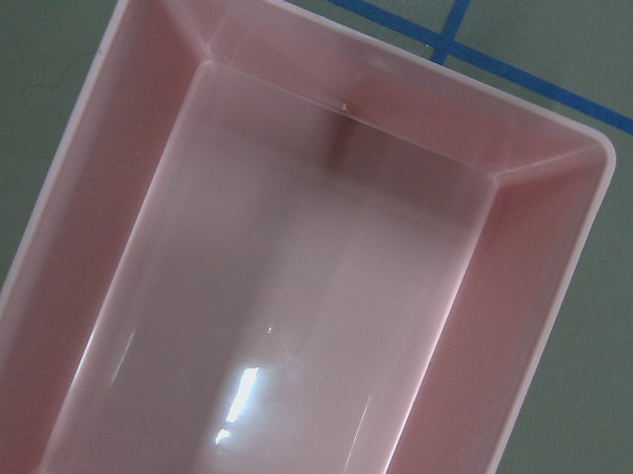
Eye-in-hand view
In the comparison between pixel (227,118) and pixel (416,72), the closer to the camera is pixel (416,72).
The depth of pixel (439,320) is 0.317 m.
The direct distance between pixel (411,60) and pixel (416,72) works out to 0.010 m.
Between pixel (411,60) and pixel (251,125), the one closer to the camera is pixel (411,60).
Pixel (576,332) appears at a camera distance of 0.324 m.
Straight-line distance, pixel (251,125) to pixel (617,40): 0.266 m.
